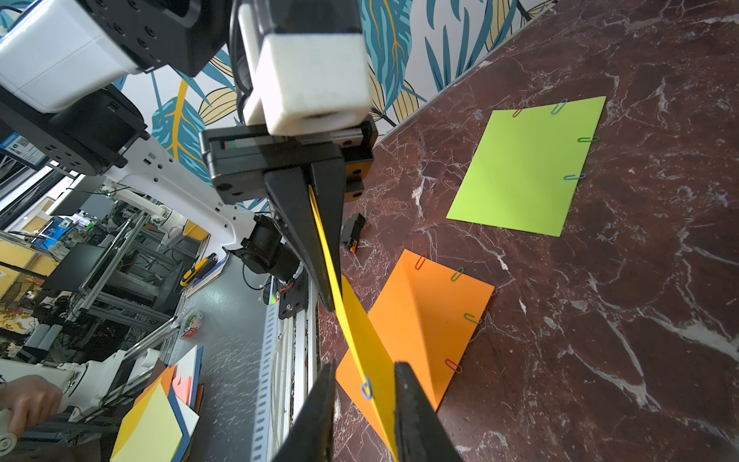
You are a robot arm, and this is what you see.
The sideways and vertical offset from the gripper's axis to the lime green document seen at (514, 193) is 20.9 centimetres right and 3.4 centimetres down.
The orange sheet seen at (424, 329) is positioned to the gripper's right.
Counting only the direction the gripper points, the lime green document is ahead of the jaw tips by 28.4 centimetres.
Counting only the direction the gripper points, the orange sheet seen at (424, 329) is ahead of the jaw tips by 18.7 centimetres.
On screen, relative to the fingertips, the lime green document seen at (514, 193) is higher.
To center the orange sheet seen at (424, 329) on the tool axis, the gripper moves 7.9 centimetres right and 17.6 centimetres down.
